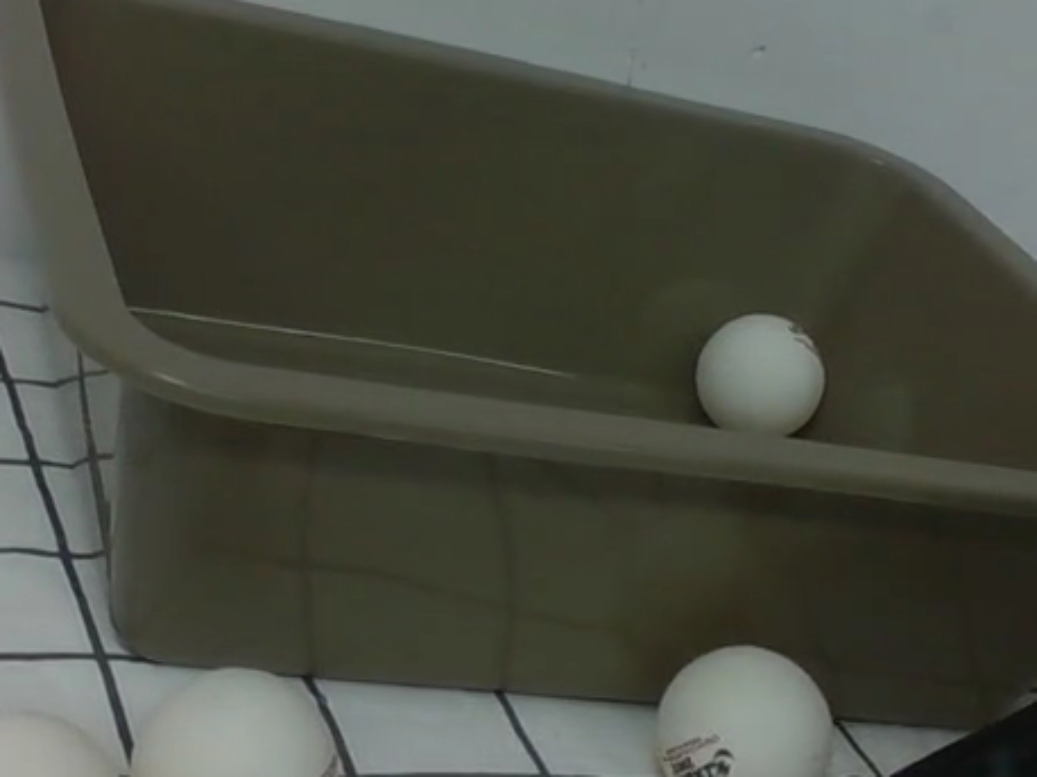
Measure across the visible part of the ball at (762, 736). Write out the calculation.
Physical span ~ 3.9 cm
Opposite edges: (657, 736), (834, 736)
Span in pixels = 834 - 657 = 177 px
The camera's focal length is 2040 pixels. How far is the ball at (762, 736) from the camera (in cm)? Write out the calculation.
Distance = focal length * physical span / span in pixels = 2040 * 3.9 / 177 = 44.9 cm
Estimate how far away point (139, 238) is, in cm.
55.3
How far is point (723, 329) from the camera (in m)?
0.625
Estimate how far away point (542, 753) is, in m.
0.460
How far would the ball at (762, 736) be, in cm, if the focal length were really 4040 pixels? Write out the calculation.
Distance = focal length * physical span / span in pixels = 4040 * 3.9 / 177 = 89.0 cm
